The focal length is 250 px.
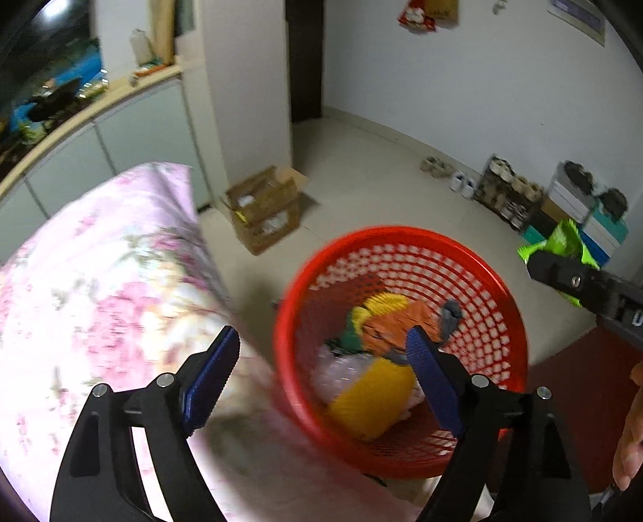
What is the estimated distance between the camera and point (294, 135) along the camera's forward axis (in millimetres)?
1780

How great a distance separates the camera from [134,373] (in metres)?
0.115

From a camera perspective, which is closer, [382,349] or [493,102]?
[382,349]

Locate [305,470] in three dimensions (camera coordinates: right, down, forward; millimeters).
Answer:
(-8, 112, 100)

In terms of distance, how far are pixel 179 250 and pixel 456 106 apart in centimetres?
176.0

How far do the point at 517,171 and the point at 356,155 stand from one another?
1.107 meters

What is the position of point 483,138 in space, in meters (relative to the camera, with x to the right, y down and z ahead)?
(1.047, -0.799, 1.244)

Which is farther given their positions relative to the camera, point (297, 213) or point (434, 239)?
point (297, 213)

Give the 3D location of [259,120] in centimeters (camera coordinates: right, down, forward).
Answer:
(-23.1, -52.4, 81.4)

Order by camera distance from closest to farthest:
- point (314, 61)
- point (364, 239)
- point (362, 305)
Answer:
point (364, 239) < point (362, 305) < point (314, 61)

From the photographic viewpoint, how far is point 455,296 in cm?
23.4

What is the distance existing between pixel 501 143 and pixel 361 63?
3.848 feet

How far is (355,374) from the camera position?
0.212 meters

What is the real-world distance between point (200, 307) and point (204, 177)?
1123mm

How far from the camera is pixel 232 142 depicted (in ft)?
2.620

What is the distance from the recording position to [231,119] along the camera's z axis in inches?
28.87

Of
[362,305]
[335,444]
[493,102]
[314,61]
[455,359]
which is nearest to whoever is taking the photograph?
[455,359]

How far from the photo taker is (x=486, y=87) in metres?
1.002

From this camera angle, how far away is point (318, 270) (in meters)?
0.194

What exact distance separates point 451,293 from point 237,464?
0.785 ft

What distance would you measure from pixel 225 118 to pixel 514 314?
2.971 ft

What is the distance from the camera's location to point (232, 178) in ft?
2.980

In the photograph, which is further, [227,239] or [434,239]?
[227,239]
